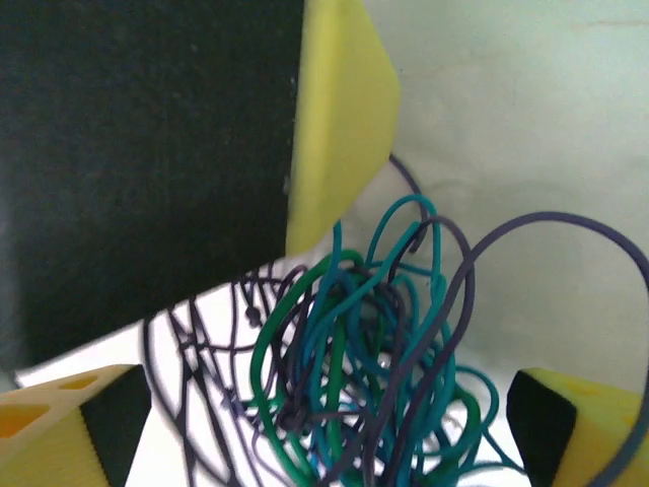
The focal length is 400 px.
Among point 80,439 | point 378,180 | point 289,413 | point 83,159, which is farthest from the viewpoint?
point 378,180

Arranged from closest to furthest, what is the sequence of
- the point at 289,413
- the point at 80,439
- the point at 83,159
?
1. the point at 83,159
2. the point at 80,439
3. the point at 289,413

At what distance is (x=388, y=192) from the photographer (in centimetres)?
12.1

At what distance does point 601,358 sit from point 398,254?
0.191 feet

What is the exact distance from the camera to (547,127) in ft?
0.335

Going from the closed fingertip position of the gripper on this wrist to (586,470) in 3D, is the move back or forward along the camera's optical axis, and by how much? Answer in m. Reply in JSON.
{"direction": "back", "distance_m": 0.027}

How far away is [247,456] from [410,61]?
0.149 metres

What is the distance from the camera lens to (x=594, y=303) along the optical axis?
0.331ft

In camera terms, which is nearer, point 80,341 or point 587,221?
point 80,341

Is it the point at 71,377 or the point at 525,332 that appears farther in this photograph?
the point at 525,332

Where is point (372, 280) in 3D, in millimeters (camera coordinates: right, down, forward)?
(13, 10, 103)

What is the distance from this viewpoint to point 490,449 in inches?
4.51

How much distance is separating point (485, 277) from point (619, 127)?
0.049 meters

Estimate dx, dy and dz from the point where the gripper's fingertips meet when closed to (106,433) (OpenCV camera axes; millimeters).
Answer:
(-44, 4, -17)

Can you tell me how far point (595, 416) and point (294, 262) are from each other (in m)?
0.092

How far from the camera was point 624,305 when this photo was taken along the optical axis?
9.8cm

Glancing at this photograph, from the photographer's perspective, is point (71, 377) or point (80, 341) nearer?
point (80, 341)

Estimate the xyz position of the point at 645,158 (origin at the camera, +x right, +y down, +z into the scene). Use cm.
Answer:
(7.7, -2.0, 9.4)

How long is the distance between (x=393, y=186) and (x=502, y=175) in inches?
1.18

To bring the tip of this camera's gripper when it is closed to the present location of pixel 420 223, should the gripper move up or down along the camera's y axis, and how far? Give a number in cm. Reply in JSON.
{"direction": "up", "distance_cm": 3.9}

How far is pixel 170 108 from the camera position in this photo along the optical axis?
0.132 ft

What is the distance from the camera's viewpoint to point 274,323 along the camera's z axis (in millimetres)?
97

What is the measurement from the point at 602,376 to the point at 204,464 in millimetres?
146

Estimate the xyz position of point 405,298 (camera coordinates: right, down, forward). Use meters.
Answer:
(0.025, 0.016, 0.119)

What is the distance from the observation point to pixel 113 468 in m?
0.080

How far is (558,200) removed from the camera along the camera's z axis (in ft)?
0.336

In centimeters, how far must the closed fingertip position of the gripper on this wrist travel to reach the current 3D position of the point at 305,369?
0.7
